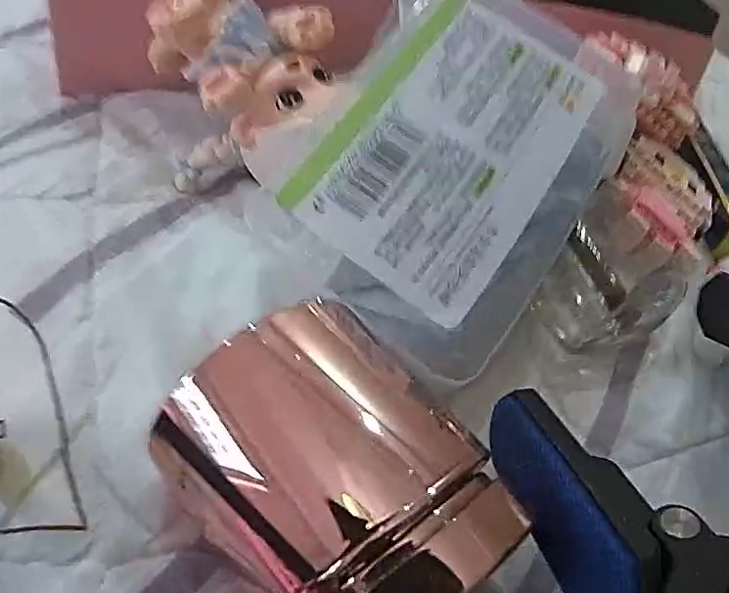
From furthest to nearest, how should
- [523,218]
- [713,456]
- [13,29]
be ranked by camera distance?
[13,29], [713,456], [523,218]

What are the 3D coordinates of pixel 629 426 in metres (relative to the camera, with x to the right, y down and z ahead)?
(0.070, 0.034, 0.144)

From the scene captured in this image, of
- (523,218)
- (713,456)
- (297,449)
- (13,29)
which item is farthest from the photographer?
(13,29)

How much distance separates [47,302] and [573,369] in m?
0.132

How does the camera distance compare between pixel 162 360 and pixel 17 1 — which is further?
pixel 17 1

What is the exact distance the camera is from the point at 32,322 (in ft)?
0.403

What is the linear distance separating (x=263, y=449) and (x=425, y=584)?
30 mm

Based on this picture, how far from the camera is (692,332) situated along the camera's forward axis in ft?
0.564

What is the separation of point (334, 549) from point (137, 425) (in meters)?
0.058

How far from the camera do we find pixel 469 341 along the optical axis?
124 mm

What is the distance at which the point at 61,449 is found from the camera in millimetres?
107

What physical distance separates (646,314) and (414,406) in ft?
0.342

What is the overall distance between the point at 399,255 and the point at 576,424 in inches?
2.57

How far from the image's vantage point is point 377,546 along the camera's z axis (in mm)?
76

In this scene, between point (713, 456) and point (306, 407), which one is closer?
point (306, 407)

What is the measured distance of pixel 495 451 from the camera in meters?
0.116

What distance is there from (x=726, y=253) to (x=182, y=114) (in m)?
0.205

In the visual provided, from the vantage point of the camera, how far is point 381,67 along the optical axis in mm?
128

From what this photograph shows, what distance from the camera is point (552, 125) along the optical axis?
4.99 inches

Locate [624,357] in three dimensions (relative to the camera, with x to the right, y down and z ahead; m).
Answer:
(0.074, 0.019, 0.159)

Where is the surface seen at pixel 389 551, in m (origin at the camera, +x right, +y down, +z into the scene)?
(0.005, 0.034, 0.076)

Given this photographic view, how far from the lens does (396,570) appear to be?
0.074m

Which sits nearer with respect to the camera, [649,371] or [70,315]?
[70,315]
